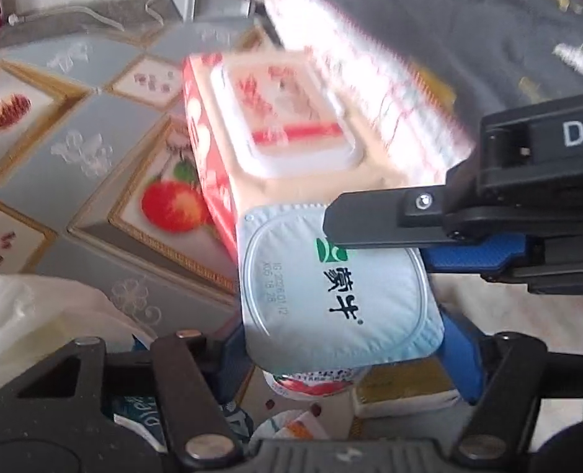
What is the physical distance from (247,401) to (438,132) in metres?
0.192

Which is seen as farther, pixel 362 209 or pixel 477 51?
pixel 477 51

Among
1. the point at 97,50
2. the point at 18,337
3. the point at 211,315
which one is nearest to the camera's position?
the point at 18,337

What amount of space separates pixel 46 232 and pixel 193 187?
105mm

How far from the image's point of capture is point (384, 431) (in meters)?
0.217

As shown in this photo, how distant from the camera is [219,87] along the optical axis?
296mm

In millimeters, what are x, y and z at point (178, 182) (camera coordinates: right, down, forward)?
(-78, -36, 310)

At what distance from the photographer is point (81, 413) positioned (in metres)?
0.069

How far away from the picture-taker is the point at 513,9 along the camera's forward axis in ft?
1.671

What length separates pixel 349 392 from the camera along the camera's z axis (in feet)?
0.750

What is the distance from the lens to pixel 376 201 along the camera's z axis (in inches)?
6.11

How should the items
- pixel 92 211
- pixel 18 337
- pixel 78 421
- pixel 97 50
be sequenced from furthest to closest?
pixel 97 50, pixel 92 211, pixel 18 337, pixel 78 421

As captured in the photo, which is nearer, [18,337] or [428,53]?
[18,337]

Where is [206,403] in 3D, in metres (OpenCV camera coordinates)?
(-0.015, 0.029, 0.076)

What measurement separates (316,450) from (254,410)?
6.61 inches

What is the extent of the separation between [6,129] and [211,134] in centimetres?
19.4

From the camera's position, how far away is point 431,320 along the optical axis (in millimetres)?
135

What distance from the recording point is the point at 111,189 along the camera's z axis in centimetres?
29.8

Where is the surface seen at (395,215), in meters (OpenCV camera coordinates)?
(0.034, -0.007, 0.151)

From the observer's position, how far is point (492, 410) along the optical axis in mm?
69

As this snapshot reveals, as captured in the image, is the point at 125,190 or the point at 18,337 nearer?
the point at 18,337

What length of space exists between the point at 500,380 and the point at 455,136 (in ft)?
0.726

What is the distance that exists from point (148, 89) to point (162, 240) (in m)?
0.164
